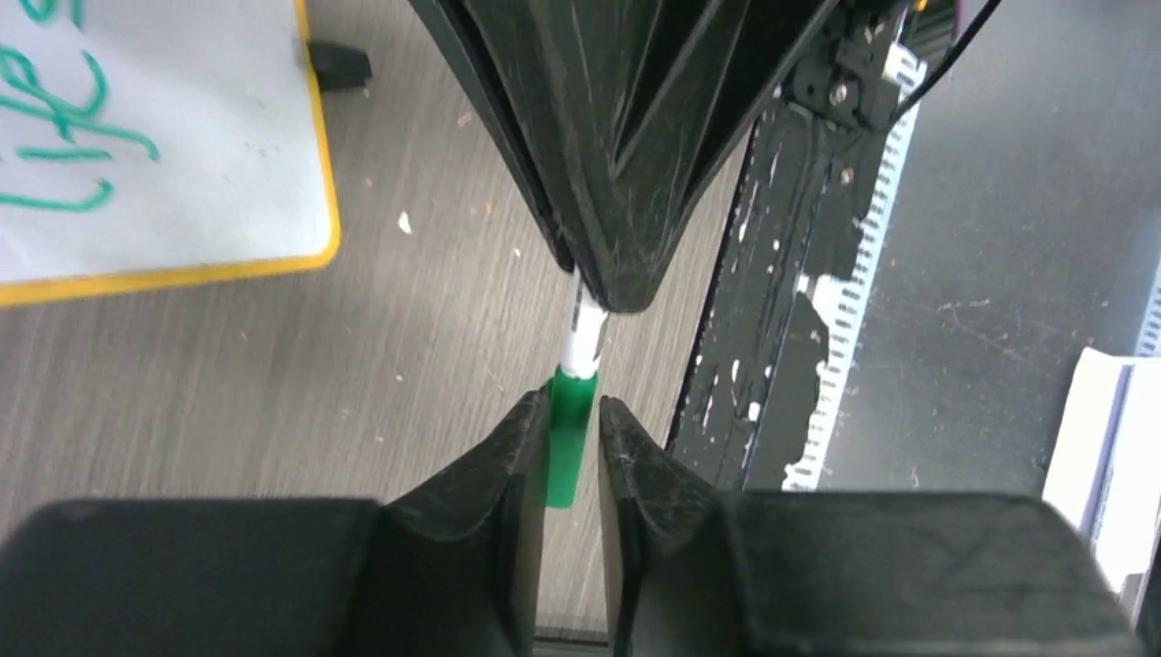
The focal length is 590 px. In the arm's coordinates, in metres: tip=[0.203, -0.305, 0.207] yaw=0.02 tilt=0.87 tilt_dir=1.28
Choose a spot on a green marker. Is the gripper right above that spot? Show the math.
Green marker: at (574, 379)
Spot straight below the gripper: (570, 403)
Offset right in the picture ≈ -0.001 m
Offset up in the picture ≈ 0.006 m
Picture right, in the arm's axes = (cos(yaw), sin(yaw)) = (cos(0.02), sin(0.02)) = (1.000, 0.020)
Picture up, in the arm's axes = (-sin(yaw), cos(yaw)) = (-0.020, 1.000)
Move = offset right × picture right + offset up × picture up = -0.001 × (1.000, 0.020) + 0.006 × (-0.020, 1.000) = (-0.001, 0.006) m
Goal = tip + move = (0.203, -0.305) + (-0.001, 0.006) = (0.202, -0.299) m
Distance to move = √((-0.001)² + 0.006²) = 0.006 m
Lined up (within 0.02 m)? 0.006 < 0.02, so yes
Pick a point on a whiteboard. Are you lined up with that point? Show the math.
Whiteboard: at (167, 185)
Spot straight below the gripper: (570, 403)
Offset right in the picture ≈ -0.114 m
Offset up in the picture ≈ 0.064 m
Picture right, in the arm's axes = (cos(yaw), sin(yaw)) = (cos(0.02), sin(0.02)) = (1.000, 0.020)
Picture up, in the arm's axes = (-sin(yaw), cos(yaw)) = (-0.020, 1.000)
Move = offset right × picture right + offset up × picture up = -0.114 × (1.000, 0.020) + 0.064 × (-0.020, 1.000) = (-0.115, 0.062) m
Goal = tip + move = (0.203, -0.305) + (-0.115, 0.062) = (0.088, -0.243) m
Distance to move = √((-0.115)² + 0.062²) = 0.131 m
Lined up (within 0.02 m)? 0.131 ≥ 0.02, so no
